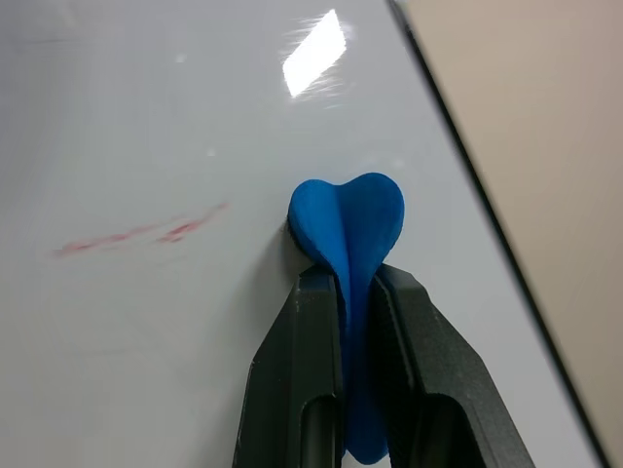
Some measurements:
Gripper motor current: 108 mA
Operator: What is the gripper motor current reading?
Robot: The gripper motor current is 108 mA.
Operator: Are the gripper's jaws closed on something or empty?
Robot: Closed on something
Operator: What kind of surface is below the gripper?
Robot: It is a glossy white or pale grey surface with a dark edge.
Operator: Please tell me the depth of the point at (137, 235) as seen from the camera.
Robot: about 0.099 metres
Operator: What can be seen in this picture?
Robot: A dark gripper, a soft-looking blue item, and a shiny white surface with red marks and a bright reflection.
